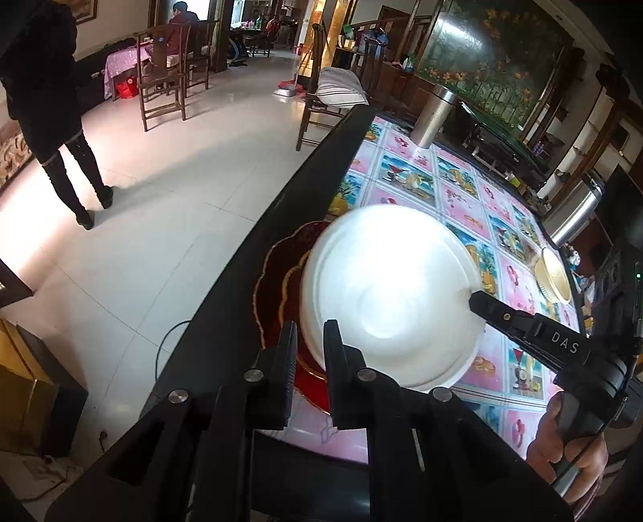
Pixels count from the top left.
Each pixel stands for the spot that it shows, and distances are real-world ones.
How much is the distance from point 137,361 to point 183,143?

160.0 cm.

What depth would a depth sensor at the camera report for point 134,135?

159.7 cm.

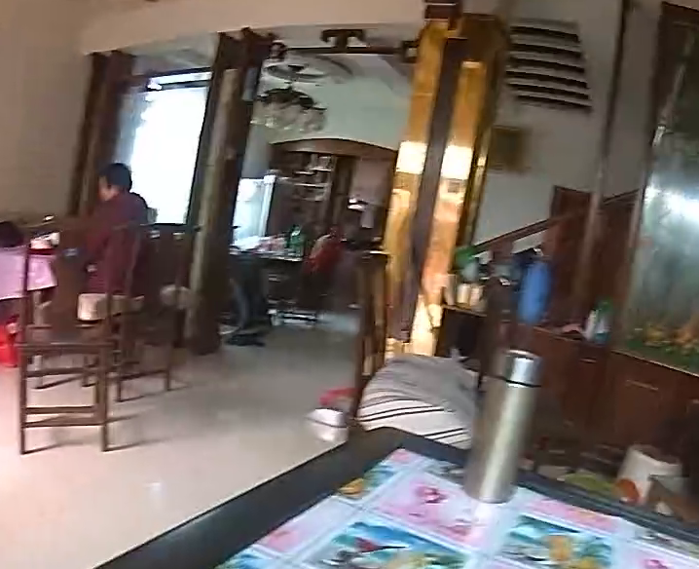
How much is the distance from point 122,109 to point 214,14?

141.2 cm.

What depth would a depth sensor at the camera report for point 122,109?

511.7 cm.

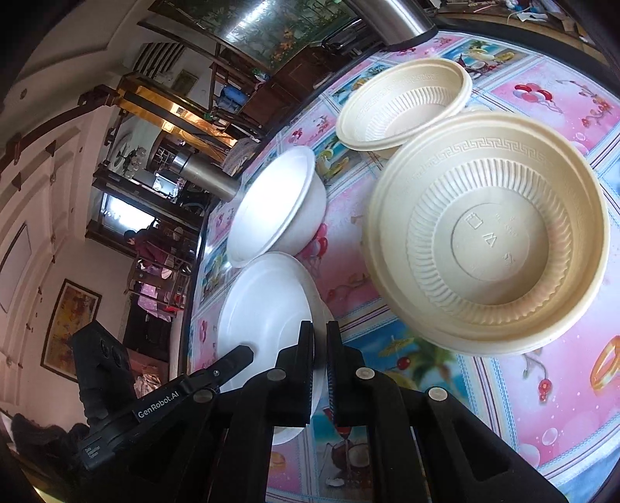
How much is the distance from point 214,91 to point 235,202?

338.1 cm.

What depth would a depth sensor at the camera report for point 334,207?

24.6 cm.

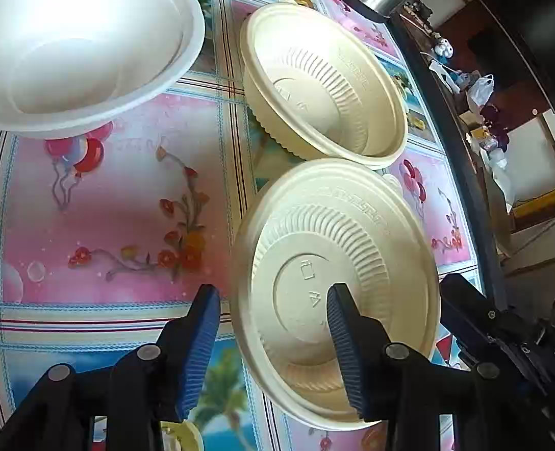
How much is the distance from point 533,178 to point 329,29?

214.3 cm.

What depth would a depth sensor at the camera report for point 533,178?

156.3 cm.

